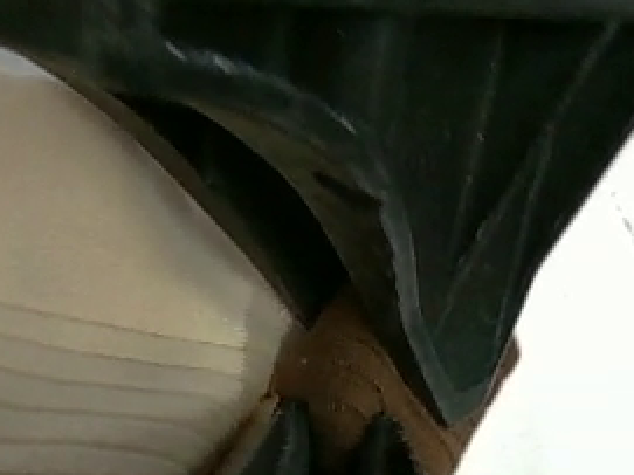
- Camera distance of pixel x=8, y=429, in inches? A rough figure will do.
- Close to 6 inches.
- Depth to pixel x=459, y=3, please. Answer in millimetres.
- I'd estimate 86 millimetres.
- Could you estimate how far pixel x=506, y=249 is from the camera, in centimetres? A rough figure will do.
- Roughly 14 centimetres from the viewpoint.
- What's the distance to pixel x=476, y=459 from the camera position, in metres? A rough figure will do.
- Close to 0.20 metres.
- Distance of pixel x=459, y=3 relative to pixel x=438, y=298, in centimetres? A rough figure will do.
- Straight line: 5 centimetres.
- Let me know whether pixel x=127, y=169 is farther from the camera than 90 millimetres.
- yep
